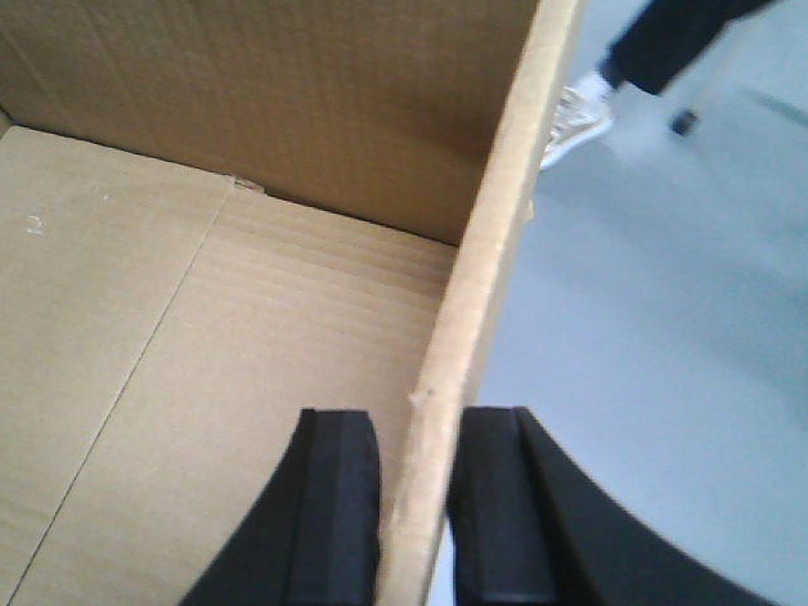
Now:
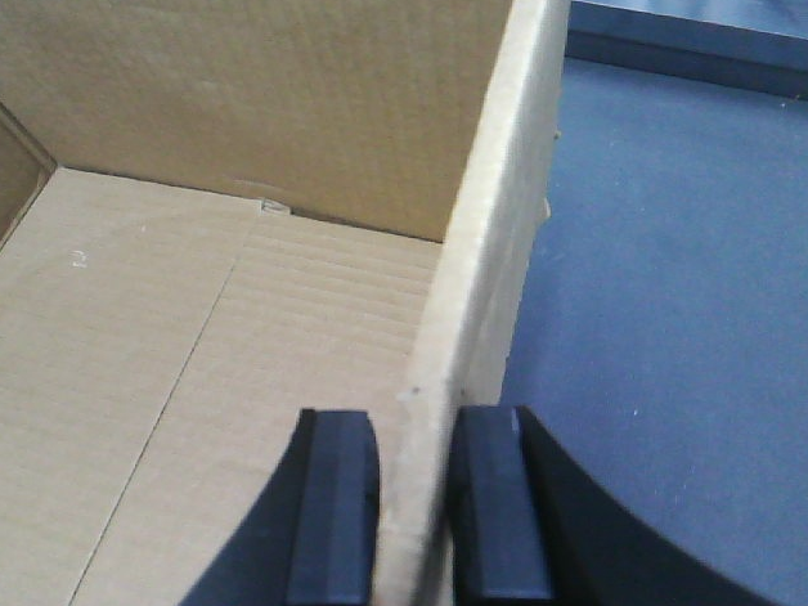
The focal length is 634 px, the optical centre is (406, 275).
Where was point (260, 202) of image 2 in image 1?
[232, 179]
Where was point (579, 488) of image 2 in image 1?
on the gripper
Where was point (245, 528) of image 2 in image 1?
on the gripper
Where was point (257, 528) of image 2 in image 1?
on the gripper
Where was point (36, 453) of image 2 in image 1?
out of view
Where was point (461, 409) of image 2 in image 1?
on the gripper
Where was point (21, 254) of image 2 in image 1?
out of view
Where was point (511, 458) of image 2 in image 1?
on the gripper
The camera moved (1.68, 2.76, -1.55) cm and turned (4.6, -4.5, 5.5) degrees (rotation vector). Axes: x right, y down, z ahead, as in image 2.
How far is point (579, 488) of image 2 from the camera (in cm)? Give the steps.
Match in image 1: it moves with the camera, so can't triangulate
Estimated depth ~ 8.4 cm
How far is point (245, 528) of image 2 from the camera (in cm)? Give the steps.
Match in image 1: it moves with the camera, so can't triangulate
Estimated depth ~ 7.8 cm
